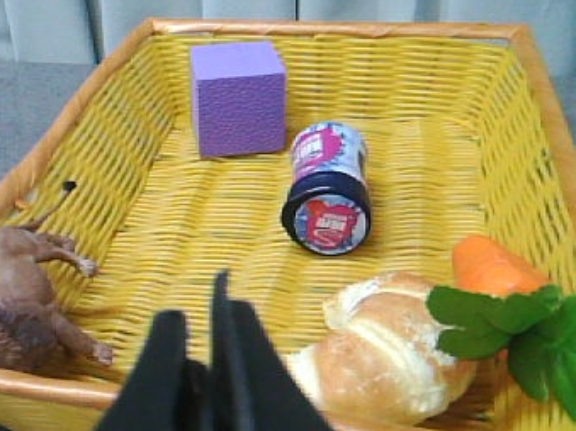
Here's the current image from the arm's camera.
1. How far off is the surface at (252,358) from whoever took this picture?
In this image, the depth of the surface at (252,358) is roughly 9.7 cm.
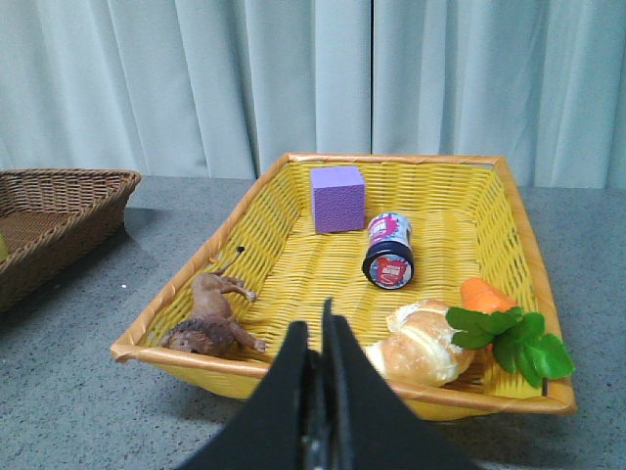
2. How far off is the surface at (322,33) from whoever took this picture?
In this image, the depth of the surface at (322,33) is roughly 67.9 cm.
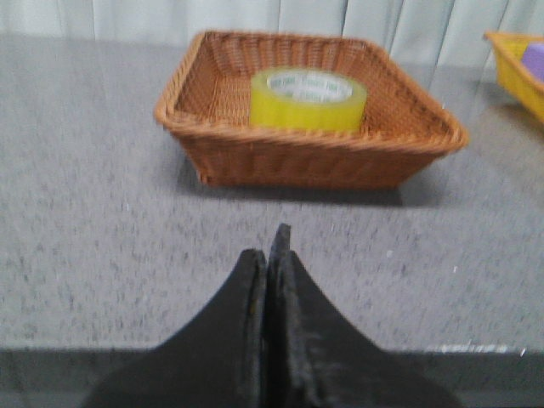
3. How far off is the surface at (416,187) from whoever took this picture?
In this image, the depth of the surface at (416,187) is roughly 37.2 cm.
